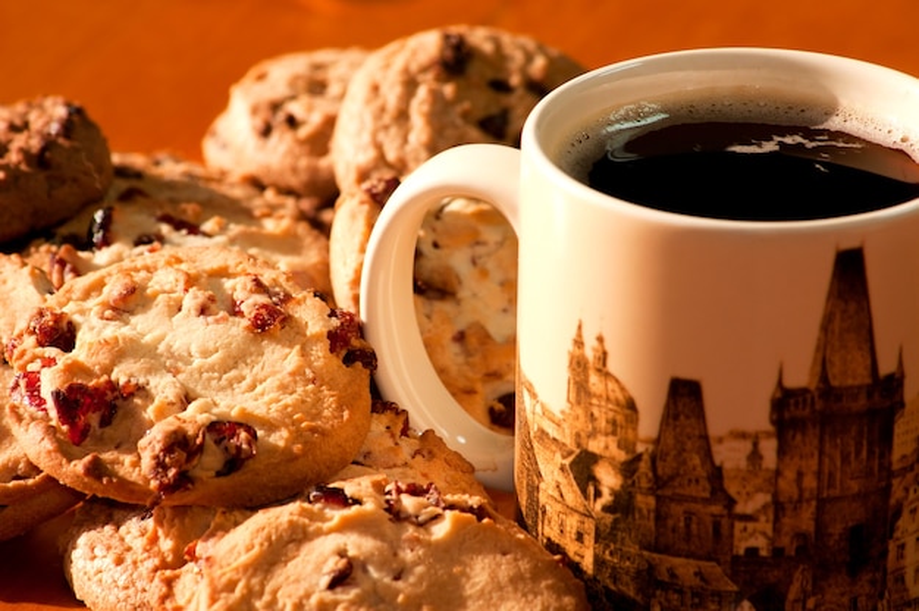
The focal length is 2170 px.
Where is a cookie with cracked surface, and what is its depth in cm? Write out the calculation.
Pixel: (184, 221)
Opposite edges: (31, 244), (325, 235)
Apparent span = √((325 - 31)² + (244 - 235)²) = 294 px
Actual span ≈ 5.9 cm
Depth = focal length × actual span / apparent span = 2170 × 5.9 / 294 = 43.5 cm
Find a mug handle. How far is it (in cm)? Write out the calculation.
Pixel: (398, 300)
Opposite edges: (433, 156), (477, 476)
Apparent span = √((477 - 433)² + (476 - 156)²) = 323 px
Actual span ≈ 5.8 cm
Depth = focal length × actual span / apparent span = 2170 × 5.8 / 323 = 39.0 cm
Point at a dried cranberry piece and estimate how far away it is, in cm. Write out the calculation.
Pixel: (84, 407)
Opposite edges: (59, 422), (116, 388)
Apparent span = √((116 - 59)² + (422 - 388)²) = 66 px
Actual span ≈ 1.1 cm
Depth = focal length × actual span / apparent span = 2170 × 1.1 / 66 = 36.2 cm
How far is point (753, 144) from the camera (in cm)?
35.5
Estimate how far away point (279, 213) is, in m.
0.445
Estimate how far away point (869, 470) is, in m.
0.335
